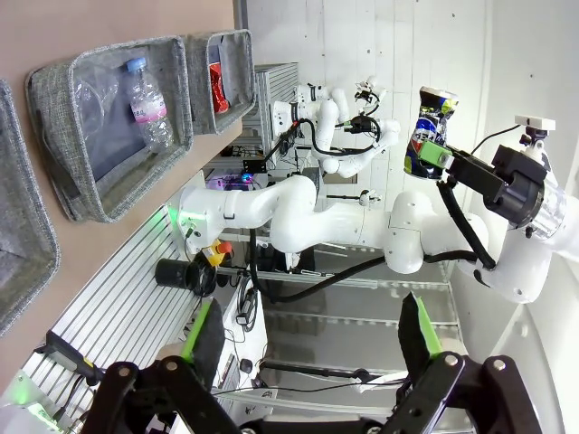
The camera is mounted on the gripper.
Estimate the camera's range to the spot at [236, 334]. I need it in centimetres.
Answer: 118.7
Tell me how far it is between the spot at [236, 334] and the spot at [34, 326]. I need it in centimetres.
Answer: 92.4
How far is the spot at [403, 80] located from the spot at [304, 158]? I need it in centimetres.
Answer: 150.9
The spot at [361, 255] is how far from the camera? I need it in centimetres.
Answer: 399.6
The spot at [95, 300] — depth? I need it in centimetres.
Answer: 60.7
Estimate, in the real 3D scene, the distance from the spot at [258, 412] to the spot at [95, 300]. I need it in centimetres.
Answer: 73.6
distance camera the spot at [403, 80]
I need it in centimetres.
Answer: 304.5
